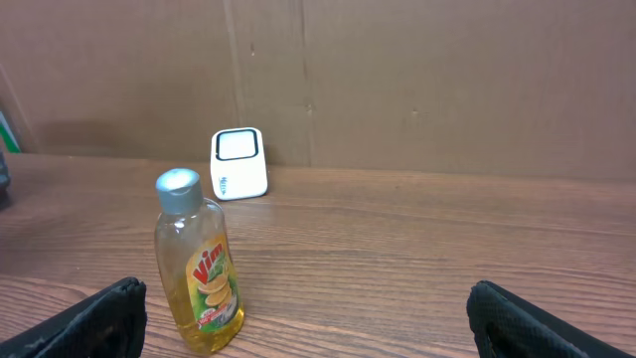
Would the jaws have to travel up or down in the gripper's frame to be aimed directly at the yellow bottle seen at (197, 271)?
down
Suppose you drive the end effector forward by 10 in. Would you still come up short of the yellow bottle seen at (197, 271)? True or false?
false
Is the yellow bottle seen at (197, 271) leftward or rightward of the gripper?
left
